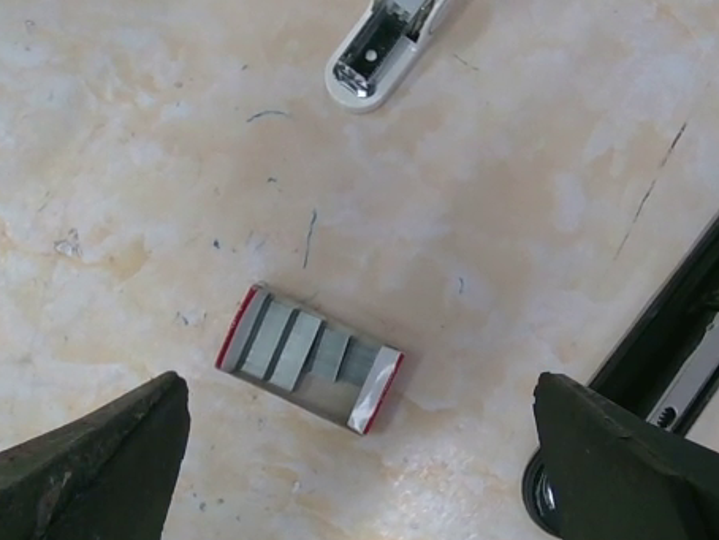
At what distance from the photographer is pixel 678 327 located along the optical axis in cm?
24.5

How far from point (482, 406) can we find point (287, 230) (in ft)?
0.360

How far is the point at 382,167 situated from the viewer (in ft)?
0.865

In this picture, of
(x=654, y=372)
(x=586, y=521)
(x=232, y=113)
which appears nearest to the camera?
(x=586, y=521)

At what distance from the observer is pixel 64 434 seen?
103mm

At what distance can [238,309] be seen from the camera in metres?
0.260

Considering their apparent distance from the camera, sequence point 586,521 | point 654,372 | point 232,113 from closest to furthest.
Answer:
point 586,521
point 654,372
point 232,113

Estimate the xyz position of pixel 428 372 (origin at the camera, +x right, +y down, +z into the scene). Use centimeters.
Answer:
(2.9, 4.3, 25.7)

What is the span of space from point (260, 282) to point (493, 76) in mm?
131

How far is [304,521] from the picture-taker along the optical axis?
253 mm

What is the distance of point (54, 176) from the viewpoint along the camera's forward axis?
0.872 ft

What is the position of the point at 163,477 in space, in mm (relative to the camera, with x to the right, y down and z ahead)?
(-41, 44, 130)

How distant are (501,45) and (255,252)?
13.6 centimetres

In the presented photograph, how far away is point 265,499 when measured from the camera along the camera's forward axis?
254mm

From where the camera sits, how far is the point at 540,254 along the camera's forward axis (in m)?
0.260

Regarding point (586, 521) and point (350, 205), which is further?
point (350, 205)

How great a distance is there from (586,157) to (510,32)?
0.062 metres

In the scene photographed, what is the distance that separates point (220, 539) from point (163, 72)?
0.197m

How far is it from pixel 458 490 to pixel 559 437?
0.135m

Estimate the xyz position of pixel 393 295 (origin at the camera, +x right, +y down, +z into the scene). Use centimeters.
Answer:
(1.4, 1.1, 25.9)

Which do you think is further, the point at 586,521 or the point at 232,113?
the point at 232,113

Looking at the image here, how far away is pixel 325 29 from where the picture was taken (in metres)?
0.269

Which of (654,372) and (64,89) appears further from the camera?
(64,89)
